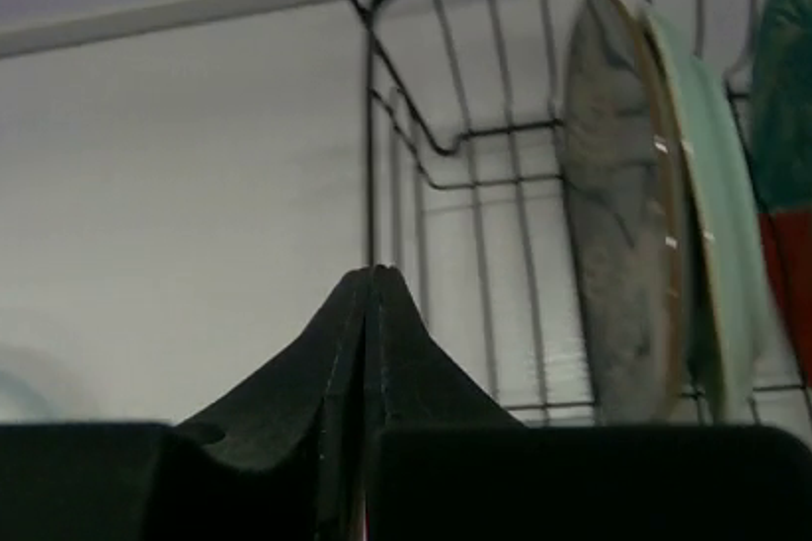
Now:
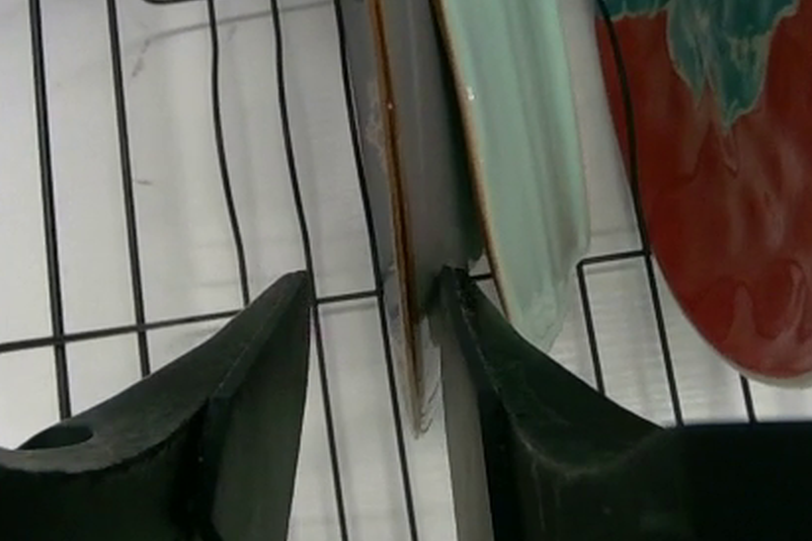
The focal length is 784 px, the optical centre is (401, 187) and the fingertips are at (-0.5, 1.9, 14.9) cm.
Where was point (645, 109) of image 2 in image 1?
[797, 277]
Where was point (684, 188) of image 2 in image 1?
out of view
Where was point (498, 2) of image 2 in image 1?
[726, 183]
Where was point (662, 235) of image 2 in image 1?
out of view
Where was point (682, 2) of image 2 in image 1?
out of view
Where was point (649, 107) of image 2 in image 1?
[799, 275]
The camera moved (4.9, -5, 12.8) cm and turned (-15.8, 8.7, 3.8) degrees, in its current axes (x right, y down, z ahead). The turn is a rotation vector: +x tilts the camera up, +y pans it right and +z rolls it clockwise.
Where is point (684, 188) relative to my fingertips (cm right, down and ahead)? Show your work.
Same point in image 1: out of view, so can't triangulate
Depth by eye ~ 28.4 cm
Right of the camera = (x - centre x) * depth / focal length = (684 - 401) * 28.4 / 784 = 10.3 cm
Down from the camera = (y - centre y) * depth / focal length = (188 - 187) * 28.4 / 784 = 0.0 cm
Offset = (right, down, depth) - fingertips = (10.3, 0.0, 28.4) - (-0.5, 1.9, 14.9) = (10.8, -1.9, 13.5) cm
Between the fingers? no
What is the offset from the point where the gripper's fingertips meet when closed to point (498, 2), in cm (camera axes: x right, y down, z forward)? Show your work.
Same point in image 1: (726, 183)
Lens distortion: small
With the camera's turn undone = (726, 183) rotated by (15.8, -8.7, -3.8) degrees = (596, -52)
Parallax in x = 596 - 498 = 98 px
Pixels from centre = 596 - 401 = 195 px
Depth = (focal length * move right - pixels from centre * move ahead) / parallax = (784 * 4.9 - 195 * 12.8) / 98 = (3841.6 - 2496) / 98 = 1345.6 / 98 = 13.7 cm
Right of the camera = (x - centre x) * depth / focal length = (498 - 401) * 13.7 / 784 = 1.7 cm
Down from the camera = (y - centre y) * depth / focal length = (2 - 187) * 13.7 / 784 = -3.2 cm
Offset = (right, down, depth) - fingertips = (1.7, -3.2, 13.7) - (-0.5, 1.9, 14.9) = (2.2, -5.1, -1.2) cm
Between the fingers? no
